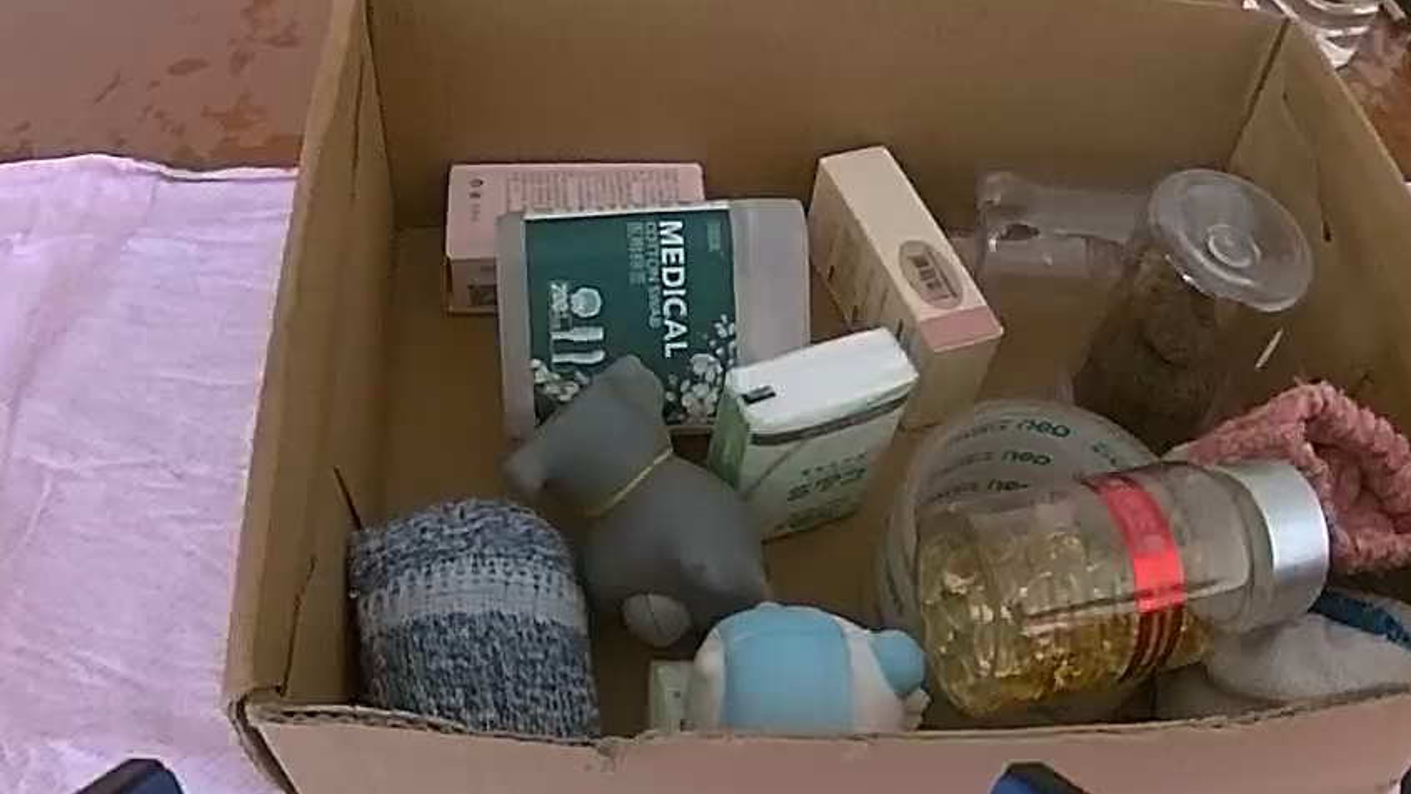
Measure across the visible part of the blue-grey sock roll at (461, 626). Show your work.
Real size ≈ 5.4 cm
Edges: (357, 639), (587, 612)
Size in pixels = √((587 − 357)² + (639 − 612)²) = 232 px
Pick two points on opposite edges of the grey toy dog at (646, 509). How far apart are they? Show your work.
Real size ≈ 3.7 cm
Edges: (576, 559), (705, 469)
Size in pixels = √((705 − 576)² + (559 − 469)²) = 157 px
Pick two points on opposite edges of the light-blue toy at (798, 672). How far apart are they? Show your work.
Real size ≈ 4.9 cm
Edges: (693, 665), (923, 681)
Size in pixels = √((923 − 693)² + (681 − 665)²) = 231 px
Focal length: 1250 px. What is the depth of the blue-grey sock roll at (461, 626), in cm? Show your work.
Distance = focal length × real size / size in pixels = 1250 × 5.4 / 232 = 29.1 cm
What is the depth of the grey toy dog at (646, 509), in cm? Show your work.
Distance = focal length × real size / size in pixels = 1250 × 3.7 / 157 = 29.5 cm
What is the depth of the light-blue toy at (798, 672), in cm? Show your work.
Distance = focal length × real size / size in pixels = 1250 × 4.9 / 231 = 26.5 cm
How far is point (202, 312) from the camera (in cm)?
37.8
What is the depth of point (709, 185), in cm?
38.0
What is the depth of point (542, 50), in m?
0.334
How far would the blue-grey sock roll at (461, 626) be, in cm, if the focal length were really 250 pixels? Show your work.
Distance = focal length × real size / size in pixels = 250 × 5.4 / 232 = 5.8 cm
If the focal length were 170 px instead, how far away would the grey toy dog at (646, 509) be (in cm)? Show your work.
Distance = focal length × real size / size in pixels = 170 × 3.7 / 157 = 4.0 cm
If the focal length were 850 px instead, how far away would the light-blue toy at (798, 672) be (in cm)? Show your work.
Distance = focal length × real size / size in pixels = 850 × 4.9 / 231 = 18.0 cm
